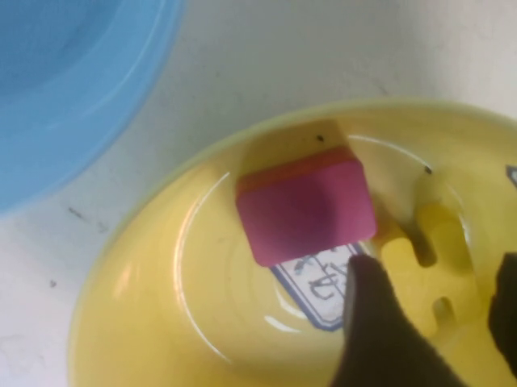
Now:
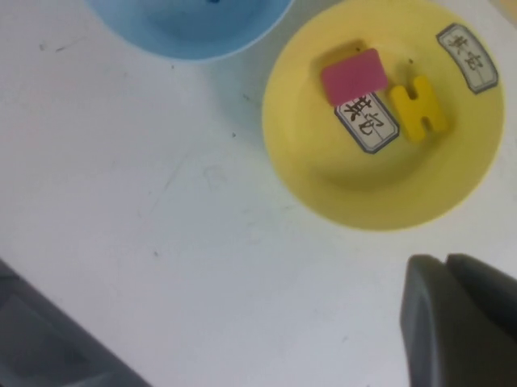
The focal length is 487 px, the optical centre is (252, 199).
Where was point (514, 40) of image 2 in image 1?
out of view
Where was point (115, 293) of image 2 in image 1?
out of view
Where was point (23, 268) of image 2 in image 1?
out of view
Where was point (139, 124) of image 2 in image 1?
out of view
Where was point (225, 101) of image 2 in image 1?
[29, 219]
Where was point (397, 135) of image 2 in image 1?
hidden
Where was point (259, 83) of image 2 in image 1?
[104, 187]
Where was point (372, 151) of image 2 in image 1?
[331, 328]
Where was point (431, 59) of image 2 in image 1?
[475, 182]
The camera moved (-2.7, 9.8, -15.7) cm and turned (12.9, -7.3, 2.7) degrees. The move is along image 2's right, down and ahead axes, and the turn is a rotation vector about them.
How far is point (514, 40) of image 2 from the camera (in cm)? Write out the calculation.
In image 1: out of view, so can't triangulate
Depth ≈ 27.6 cm
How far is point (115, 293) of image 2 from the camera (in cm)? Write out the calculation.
In image 1: out of view, so can't triangulate
Depth ≈ 31.9 cm
